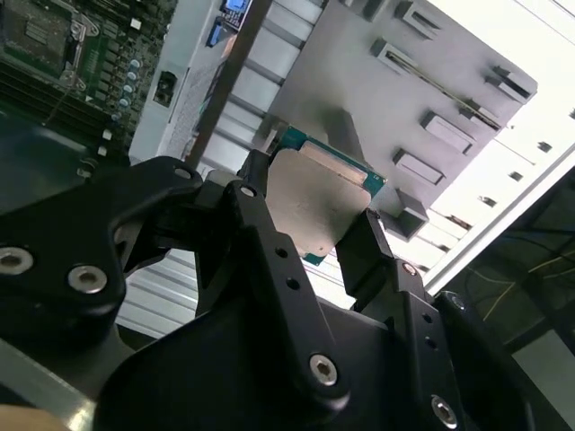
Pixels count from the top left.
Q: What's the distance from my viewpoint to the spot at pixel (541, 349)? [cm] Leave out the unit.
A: 166.7
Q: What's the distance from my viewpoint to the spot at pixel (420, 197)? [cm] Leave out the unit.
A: 41.3
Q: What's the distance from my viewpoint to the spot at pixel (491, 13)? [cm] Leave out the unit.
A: 31.5
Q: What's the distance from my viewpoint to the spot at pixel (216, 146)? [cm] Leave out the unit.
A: 39.9
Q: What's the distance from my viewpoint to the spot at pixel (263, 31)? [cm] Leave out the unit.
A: 33.4
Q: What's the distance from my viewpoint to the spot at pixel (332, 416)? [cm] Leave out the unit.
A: 5.8
